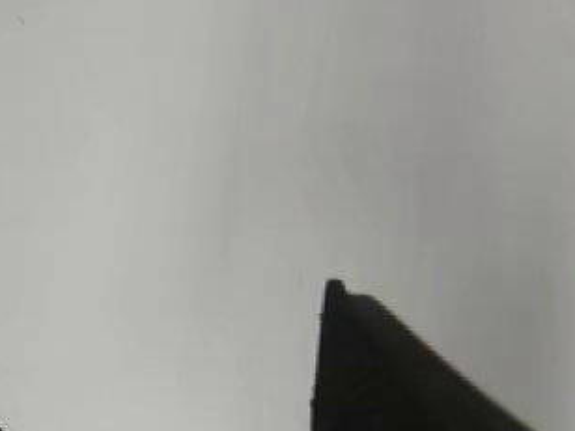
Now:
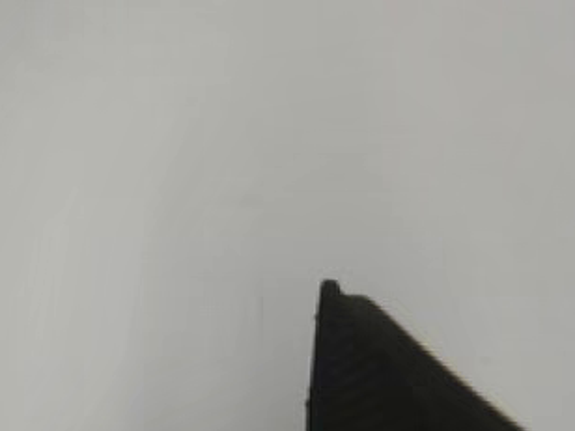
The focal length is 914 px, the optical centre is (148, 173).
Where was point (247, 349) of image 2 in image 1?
[399, 270]
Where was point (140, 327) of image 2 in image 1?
[286, 241]
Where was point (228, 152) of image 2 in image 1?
[389, 29]
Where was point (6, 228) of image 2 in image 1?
[141, 123]
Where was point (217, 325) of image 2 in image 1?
[368, 242]
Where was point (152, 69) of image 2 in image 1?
out of view
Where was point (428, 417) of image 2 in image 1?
on the gripper
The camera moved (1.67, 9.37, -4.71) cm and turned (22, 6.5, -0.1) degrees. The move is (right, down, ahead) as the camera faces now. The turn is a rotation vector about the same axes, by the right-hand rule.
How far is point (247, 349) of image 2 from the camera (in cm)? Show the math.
Match in image 1: (399, 270)
Lens distortion: small
With the camera's turn undone = (399, 270) rotated by (-22, -6.5, 0.1) degrees = (313, 653)
Disparity in y = 653 - 349 = 304 px
Pixels from centre = 653 - 173 = 480 px
Depth = (focal length × move down - pixels from centre × move ahead) / disparity = (914 × 9.37 - 480 × (-4.71)) / 304 = (8564.18 - (-2260.8)) / 304 = 10824.98 / 304 = 35.6 cm
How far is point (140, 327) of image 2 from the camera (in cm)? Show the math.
Match in image 1: (286, 241)
Lens distortion: small
With the camera's turn undone = (286, 241) rotated by (-22, -6.5, 0.1) degrees = (189, 621)
Disparity in y = 621 - 327 = 294 px
Pixels from centre = 621 - 173 = 448 px
Depth = (focal length × move down - pixels from centre × move ahead) / disparity = (914 × 9.37 - 448 × (-4.71)) / 294 = (8564.18 - (-2110.08)) / 294 = 10674.26 / 294 = 36.3 cm
